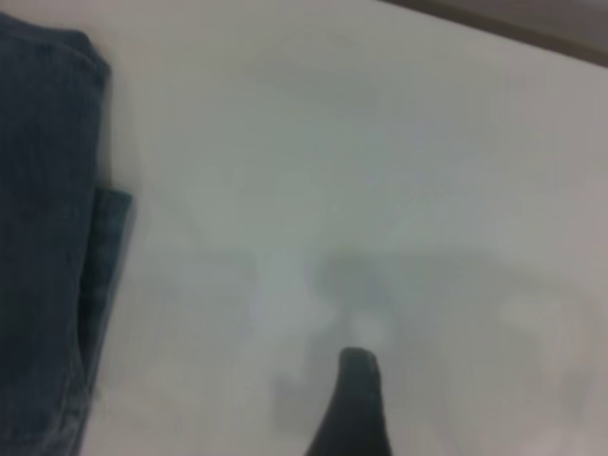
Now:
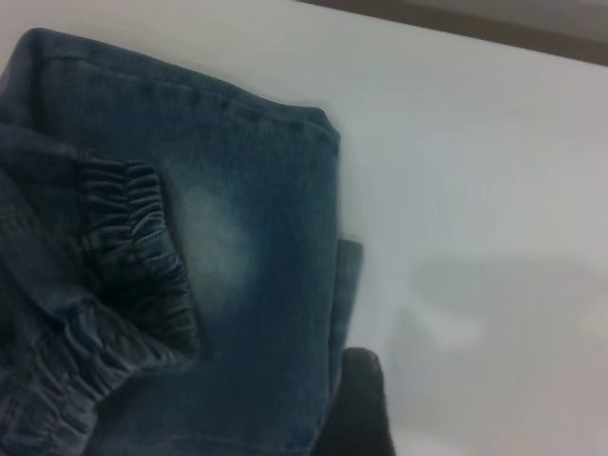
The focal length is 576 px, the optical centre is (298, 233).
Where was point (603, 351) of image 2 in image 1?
[405, 314]
